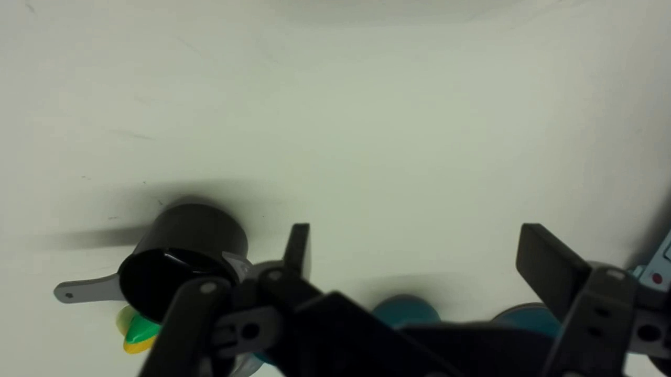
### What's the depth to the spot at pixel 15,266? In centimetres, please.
45.4 cm

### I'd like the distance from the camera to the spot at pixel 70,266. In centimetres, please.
46.0 cm

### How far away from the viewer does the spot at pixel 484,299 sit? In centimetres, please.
55.3 cm

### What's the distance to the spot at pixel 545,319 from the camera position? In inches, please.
21.5 in

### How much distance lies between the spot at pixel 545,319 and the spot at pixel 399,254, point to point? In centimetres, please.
24.4 cm

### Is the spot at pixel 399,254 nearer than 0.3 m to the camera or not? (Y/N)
N

